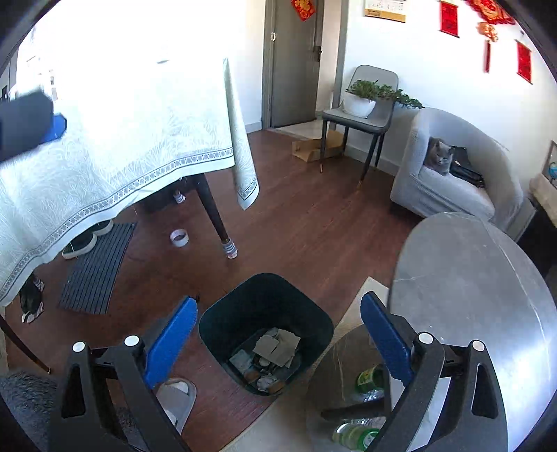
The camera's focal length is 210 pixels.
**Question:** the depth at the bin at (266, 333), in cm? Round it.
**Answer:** 59 cm.

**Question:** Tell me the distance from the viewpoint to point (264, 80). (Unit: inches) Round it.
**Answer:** 70 in.

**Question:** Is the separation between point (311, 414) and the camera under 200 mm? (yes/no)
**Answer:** No.

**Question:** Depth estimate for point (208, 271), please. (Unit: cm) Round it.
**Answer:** 80 cm.

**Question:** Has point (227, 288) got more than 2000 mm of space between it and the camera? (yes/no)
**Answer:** No.

